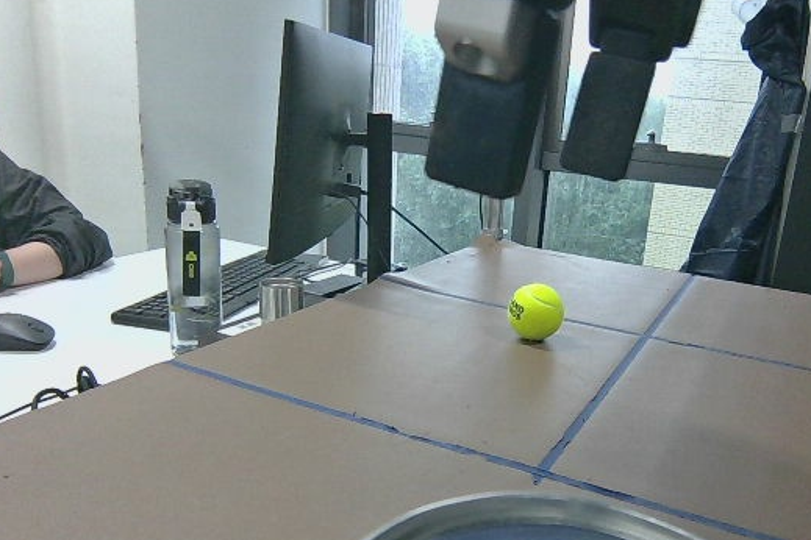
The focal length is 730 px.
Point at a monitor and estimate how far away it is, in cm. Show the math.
Pixel: (327, 67)
Edge pixels: (313, 245), (329, 33)
Size in the image = √((329 − 313)² + (245 − 33)²) = 213 px
True size ≈ 31.3 cm
Depth = focal length × true size ÷ size in the image = 730 × 31.3 ÷ 213 = 107.3 cm
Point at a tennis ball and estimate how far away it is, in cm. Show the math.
Pixel: (535, 306)
Edge pixels: (523, 286), (548, 336)
Size in the image = √((548 − 523)² + (336 − 286)²) = 56 px
True size ≈ 6.7 cm
Depth = focal length × true size ÷ size in the image = 730 × 6.7 ÷ 56 = 87.3 cm
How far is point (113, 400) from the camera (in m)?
0.633
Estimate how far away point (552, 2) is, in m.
0.229
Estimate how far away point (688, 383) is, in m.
0.785
